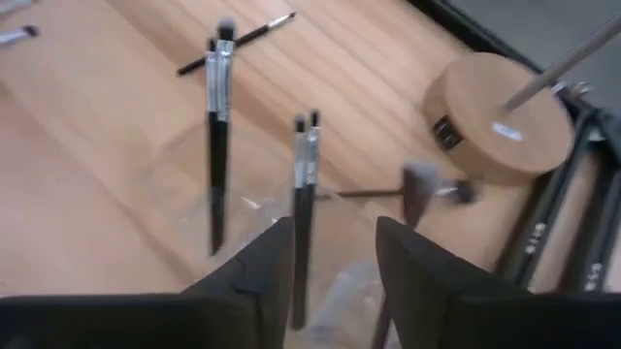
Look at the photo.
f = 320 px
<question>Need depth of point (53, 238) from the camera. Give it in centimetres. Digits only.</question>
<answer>20.8</answer>
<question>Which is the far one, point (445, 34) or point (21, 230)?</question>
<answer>point (445, 34)</answer>
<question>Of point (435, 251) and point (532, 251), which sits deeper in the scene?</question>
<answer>point (532, 251)</answer>
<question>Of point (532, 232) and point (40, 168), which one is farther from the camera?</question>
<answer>point (532, 232)</answer>
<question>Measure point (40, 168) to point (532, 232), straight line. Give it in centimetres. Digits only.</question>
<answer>39.0</answer>
